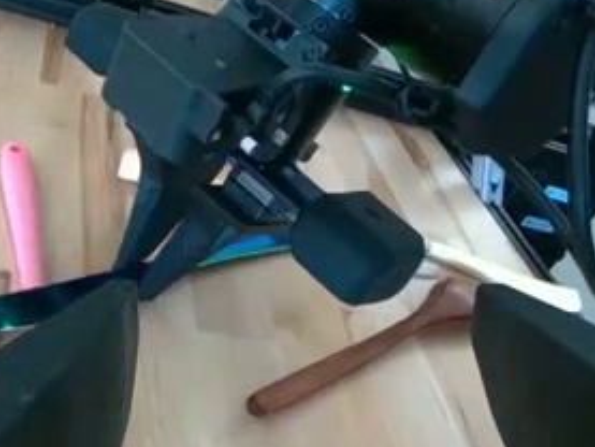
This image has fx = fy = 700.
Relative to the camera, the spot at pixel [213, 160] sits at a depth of twenty-eight centimetres.
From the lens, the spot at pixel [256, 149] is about twenty-eight centimetres away.
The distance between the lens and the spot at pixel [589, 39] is twenty-three centimetres.
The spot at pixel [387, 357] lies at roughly thirty-eight centimetres from the camera.
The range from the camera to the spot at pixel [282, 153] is twenty-nine centimetres.
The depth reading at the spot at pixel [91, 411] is eight centimetres.
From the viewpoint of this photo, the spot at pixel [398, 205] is fifty-two centimetres away.
